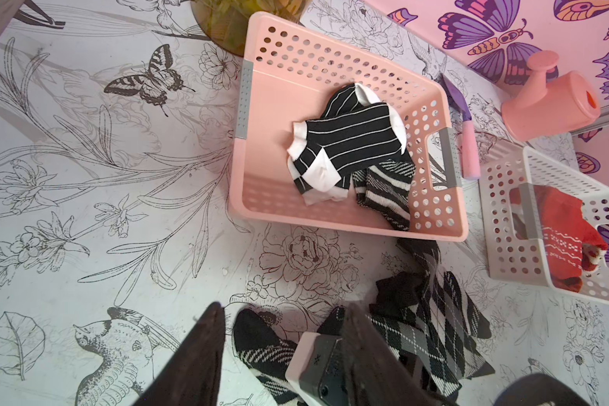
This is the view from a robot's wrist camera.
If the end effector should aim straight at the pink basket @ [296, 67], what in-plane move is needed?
right: 1.5 cm and up: 4.6 cm
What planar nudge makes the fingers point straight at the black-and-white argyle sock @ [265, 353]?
left: 1.8 cm and down: 16.0 cm
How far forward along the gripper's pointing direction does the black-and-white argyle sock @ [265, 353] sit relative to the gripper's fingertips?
8.0 cm
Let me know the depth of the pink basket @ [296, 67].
35.0 cm
